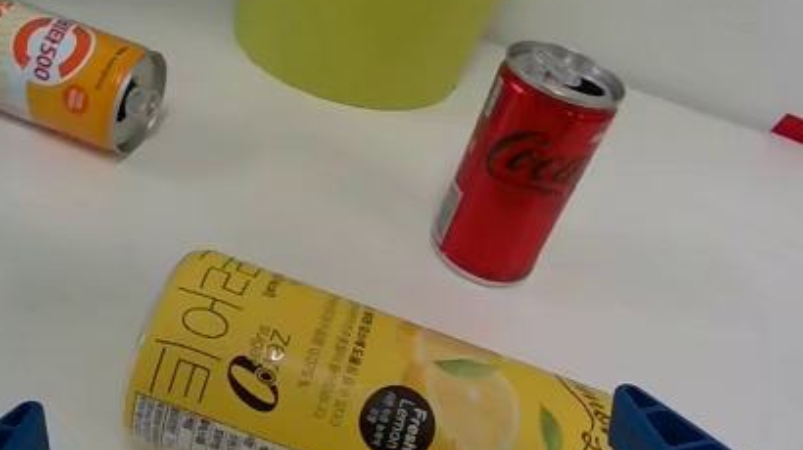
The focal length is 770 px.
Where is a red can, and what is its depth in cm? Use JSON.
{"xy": [539, 124], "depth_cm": 30.8}
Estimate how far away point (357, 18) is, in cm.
42.9
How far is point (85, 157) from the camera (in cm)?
36.6
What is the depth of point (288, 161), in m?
0.405
